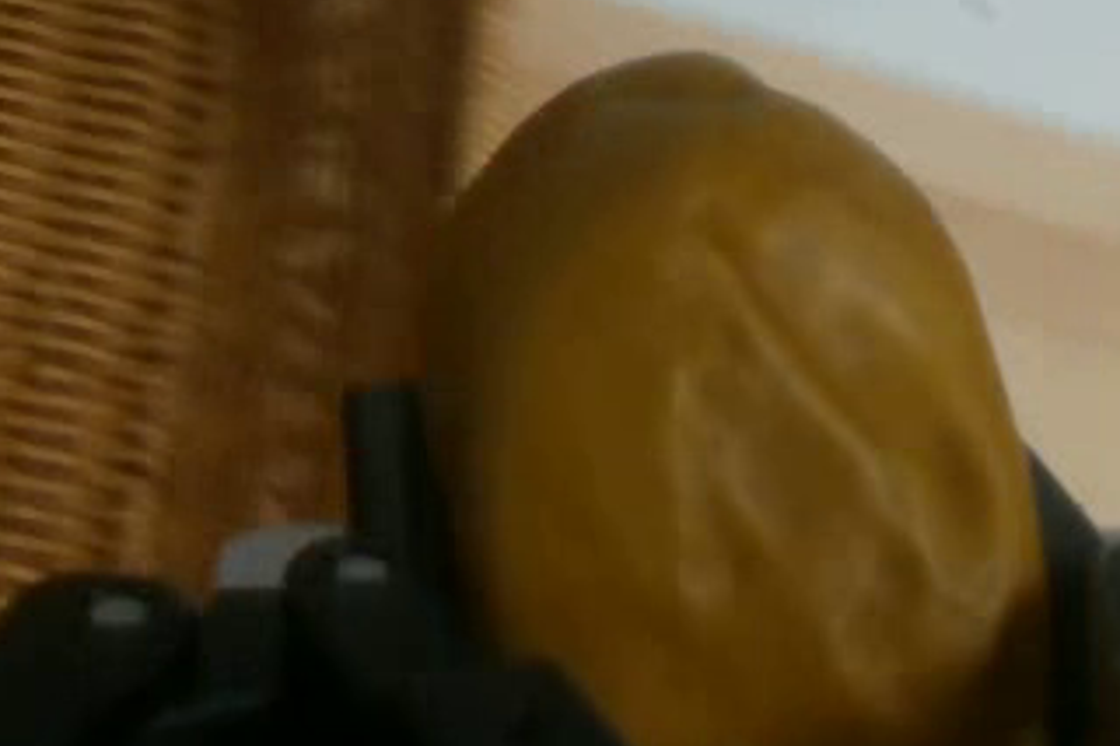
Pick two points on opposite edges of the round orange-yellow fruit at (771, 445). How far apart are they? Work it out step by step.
Physical size ≈ 4.0 cm
Opposite edges: (454, 495), (1011, 409)
Size in pixels = √((1011 − 454)² + (495 − 409)²) = 564 px
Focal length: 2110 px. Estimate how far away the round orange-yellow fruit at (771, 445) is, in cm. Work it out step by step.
Depth = focal length × physical size ÷ size in pixels = 2110 × 4.0 ÷ 564 = 15.0 cm
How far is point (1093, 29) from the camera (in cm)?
45.1
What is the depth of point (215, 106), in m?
0.41
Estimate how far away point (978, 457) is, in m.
0.15
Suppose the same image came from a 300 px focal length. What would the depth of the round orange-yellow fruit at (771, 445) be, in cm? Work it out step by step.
Depth = focal length × physical size ÷ size in pixels = 300 × 4.0 ÷ 564 = 2.1 cm
